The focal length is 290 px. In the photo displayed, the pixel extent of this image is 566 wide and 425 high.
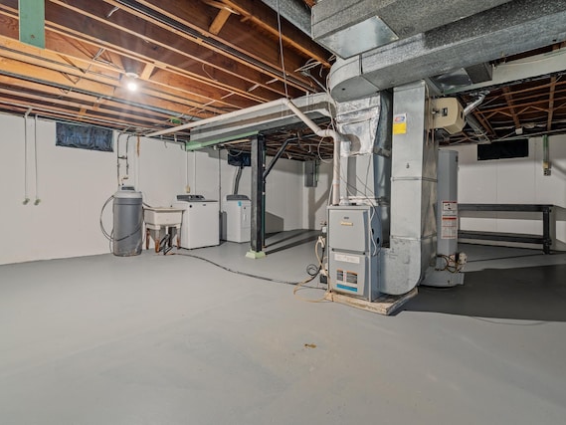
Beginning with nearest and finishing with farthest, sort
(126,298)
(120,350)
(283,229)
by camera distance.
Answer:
(120,350) < (126,298) < (283,229)

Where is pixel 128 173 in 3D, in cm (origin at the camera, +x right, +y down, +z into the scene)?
(-299, -75, 560)

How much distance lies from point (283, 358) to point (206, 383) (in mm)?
479

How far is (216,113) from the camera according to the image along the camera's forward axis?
482 centimetres

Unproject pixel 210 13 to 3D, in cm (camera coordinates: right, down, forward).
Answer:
(-59, -163, 235)

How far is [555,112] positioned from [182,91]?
578 centimetres

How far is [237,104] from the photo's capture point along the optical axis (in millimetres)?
4248

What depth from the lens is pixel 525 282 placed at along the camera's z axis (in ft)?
11.3

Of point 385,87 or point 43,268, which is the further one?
point 43,268

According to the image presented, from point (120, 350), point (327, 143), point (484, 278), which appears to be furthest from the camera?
point (327, 143)

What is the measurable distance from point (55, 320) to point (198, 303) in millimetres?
1122

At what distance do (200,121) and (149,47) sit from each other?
5.11 feet

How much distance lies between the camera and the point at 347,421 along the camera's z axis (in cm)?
129

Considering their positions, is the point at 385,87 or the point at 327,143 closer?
the point at 385,87

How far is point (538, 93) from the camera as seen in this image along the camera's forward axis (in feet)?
12.1

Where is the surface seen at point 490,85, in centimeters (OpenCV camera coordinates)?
(196, -120, 270)

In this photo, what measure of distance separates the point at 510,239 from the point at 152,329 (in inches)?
252

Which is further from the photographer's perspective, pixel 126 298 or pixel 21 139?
pixel 21 139

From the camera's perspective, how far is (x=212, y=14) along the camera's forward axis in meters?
2.37

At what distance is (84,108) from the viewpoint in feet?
14.4

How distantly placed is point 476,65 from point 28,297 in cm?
469

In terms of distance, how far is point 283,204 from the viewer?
8875mm

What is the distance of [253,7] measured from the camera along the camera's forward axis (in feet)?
7.16
